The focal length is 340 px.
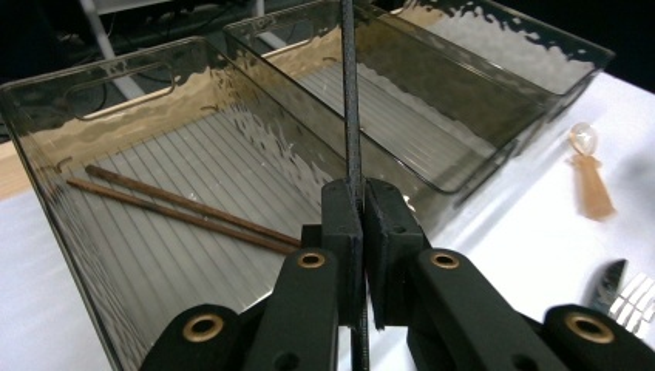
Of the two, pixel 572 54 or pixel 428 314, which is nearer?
pixel 428 314

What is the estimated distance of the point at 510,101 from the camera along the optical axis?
1.023ft

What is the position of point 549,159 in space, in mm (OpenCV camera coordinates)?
(235, -27, 353)

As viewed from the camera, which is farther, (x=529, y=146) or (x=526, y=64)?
(x=526, y=64)

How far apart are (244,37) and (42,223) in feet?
0.77

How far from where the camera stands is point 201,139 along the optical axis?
316 mm

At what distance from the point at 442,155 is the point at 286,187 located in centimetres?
16.2

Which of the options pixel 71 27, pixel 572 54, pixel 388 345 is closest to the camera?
pixel 388 345

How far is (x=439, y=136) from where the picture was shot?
35.6 cm

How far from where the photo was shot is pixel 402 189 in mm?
226

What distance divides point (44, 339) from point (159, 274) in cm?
7.0

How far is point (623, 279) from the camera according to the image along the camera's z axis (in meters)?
0.27

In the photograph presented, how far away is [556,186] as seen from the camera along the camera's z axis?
329mm

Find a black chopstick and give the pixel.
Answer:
(352, 116)

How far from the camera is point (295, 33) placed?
0.38m

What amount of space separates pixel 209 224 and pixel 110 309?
0.09 meters

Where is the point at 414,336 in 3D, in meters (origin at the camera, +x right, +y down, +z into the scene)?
(0.019, 0.034, 0.075)

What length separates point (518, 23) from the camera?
0.42 meters
